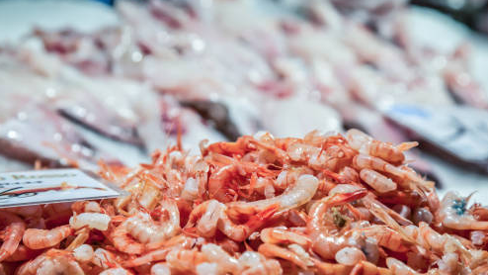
How far do you reckon pixel <237, 233> is from the pink shrimp seen at <324, 231> (centimetres)? Roughly is fine.
It comes to 5 cm.
what is distance of the small shrimp seen at <284, 199> to the camera
In centimetres, please. Roughly is fine.
Approximately 43 cm.
How far apart, point to point, are pixel <369, 250> and the small shrimp seen at <284, 199> (centimetres)? Roughly is fine.
~5 cm
